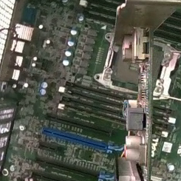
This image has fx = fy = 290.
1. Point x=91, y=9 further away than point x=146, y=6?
Yes.
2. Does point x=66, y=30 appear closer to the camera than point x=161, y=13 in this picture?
No.
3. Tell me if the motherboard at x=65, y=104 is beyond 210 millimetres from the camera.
Yes.
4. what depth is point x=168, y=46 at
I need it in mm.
380 millimetres.
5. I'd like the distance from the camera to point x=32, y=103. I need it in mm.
404 millimetres.
